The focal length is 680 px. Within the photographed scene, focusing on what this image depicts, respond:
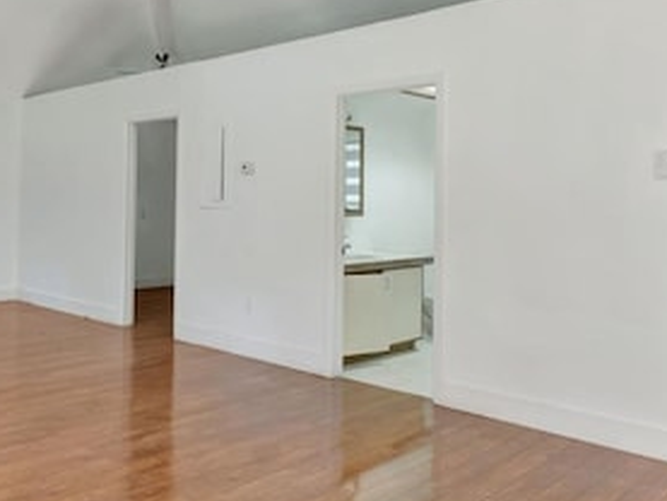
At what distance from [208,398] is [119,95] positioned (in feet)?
11.8

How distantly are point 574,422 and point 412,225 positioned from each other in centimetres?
400

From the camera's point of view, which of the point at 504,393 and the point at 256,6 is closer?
the point at 504,393

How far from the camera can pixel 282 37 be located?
263 inches

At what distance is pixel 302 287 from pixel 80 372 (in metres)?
1.77

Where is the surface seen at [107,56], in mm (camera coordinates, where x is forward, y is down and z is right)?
(7441, -2266, -2646)

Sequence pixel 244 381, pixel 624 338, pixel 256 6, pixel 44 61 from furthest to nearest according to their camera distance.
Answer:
pixel 44 61
pixel 256 6
pixel 244 381
pixel 624 338

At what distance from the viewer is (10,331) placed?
6.16 meters

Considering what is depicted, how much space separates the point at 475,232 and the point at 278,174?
1.66m

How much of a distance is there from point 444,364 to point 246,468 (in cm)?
169

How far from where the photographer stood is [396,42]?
470 cm

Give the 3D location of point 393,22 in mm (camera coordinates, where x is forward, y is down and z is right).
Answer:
(4694, -1561, 376)

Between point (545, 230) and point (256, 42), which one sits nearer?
point (545, 230)

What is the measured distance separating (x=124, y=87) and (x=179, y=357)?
9.37 ft

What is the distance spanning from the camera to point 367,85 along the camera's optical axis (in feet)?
15.9

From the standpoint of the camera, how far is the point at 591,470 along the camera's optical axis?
3.64 m

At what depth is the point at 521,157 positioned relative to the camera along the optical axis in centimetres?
424

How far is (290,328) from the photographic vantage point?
5.38 m

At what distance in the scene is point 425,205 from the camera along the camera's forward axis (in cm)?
788

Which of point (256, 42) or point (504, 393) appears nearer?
point (504, 393)

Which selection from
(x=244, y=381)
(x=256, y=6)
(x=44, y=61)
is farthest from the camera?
(x=44, y=61)

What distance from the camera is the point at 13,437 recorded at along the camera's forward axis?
3.46m

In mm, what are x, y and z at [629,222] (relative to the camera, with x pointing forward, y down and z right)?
(3916, -167, 1481)
